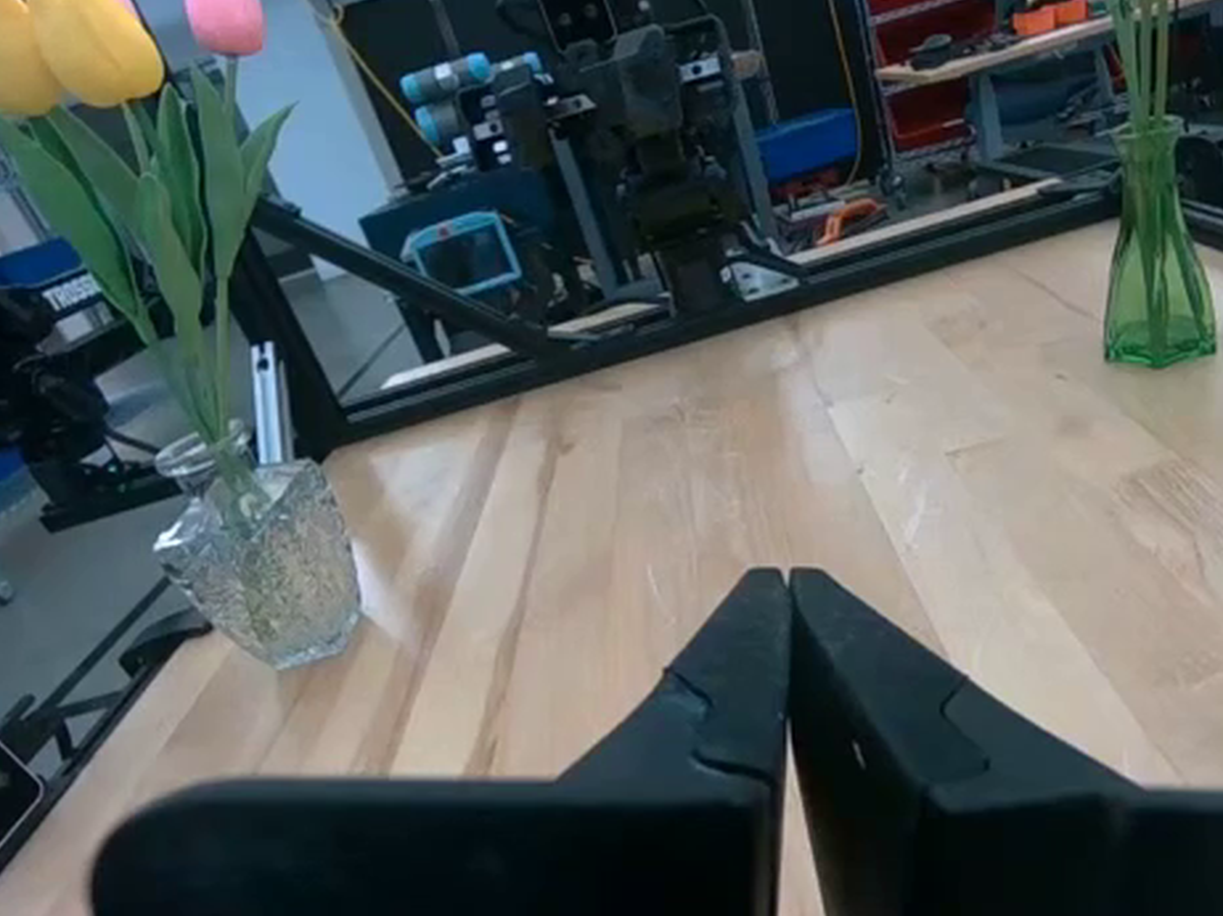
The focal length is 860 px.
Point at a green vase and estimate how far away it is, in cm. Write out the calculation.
Pixel: (1163, 329)
Edges: (1160, 123), (1160, 366)
Apparent size = 366 − 123 = 243 px
Physical size ≈ 12.9 cm
Distance from the camera = focal length × physical size ÷ apparent size = 860 × 12.9 ÷ 243 = 45.7 cm
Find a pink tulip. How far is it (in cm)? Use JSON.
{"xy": [221, 9], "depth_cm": 43.4}
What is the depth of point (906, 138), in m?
4.243
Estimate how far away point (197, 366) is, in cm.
38.7
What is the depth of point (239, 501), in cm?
41.4
